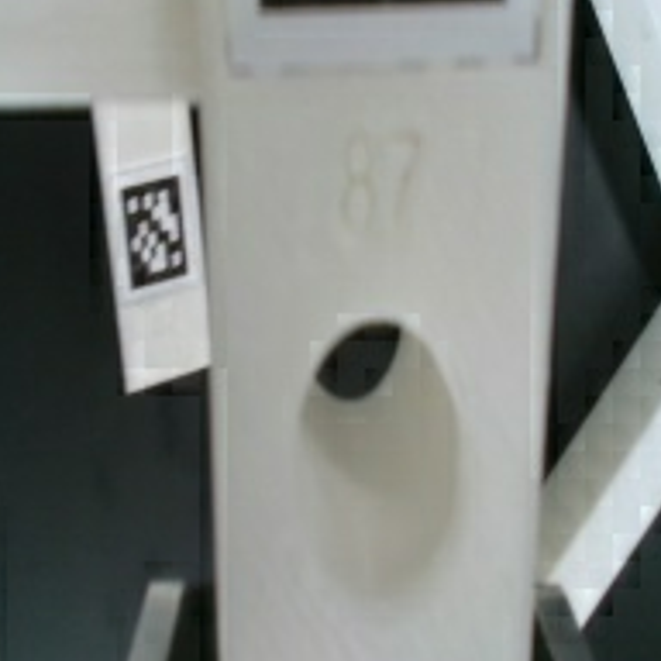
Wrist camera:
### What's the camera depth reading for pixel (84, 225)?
0.215m

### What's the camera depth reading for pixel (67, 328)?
0.218m

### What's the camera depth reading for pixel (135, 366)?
0.196m

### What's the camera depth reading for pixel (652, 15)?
0.209m

